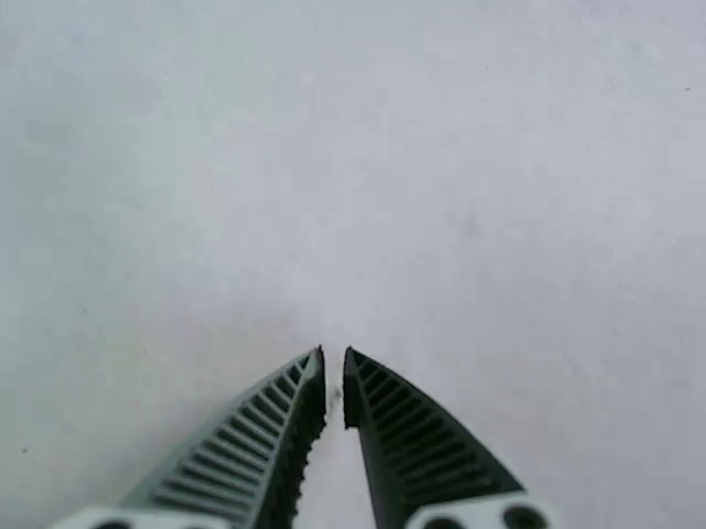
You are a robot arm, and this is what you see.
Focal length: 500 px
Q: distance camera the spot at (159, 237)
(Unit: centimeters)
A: ~16.9 cm
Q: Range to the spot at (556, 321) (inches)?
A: ~6.7 in
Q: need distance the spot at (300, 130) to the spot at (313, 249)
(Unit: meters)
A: ~0.050 m
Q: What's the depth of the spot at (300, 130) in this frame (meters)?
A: ~0.190 m
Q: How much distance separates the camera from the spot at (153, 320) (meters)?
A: ~0.158 m
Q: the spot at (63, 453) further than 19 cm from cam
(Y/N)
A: N
